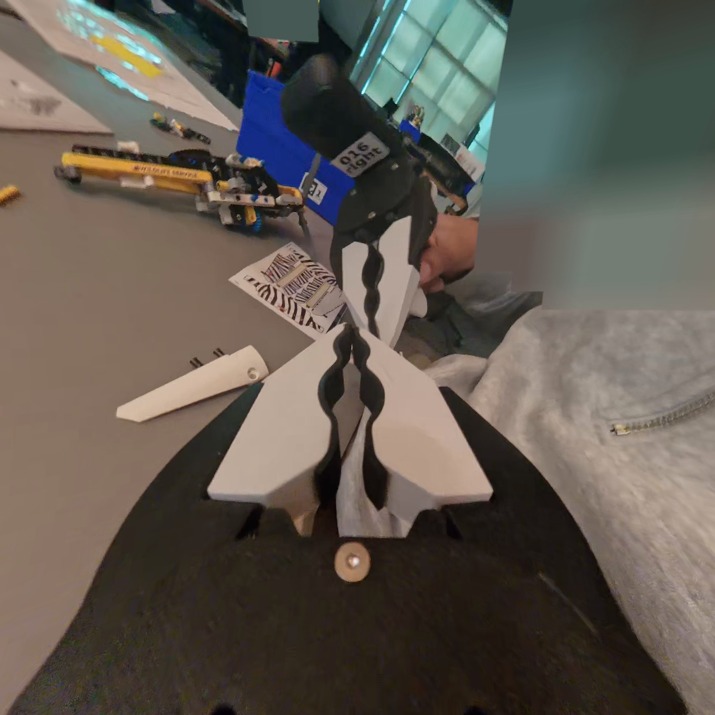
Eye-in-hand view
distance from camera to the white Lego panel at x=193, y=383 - 7.1 inches
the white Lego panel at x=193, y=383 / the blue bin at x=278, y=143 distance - 17.2 inches
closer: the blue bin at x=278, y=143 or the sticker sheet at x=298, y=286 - the sticker sheet
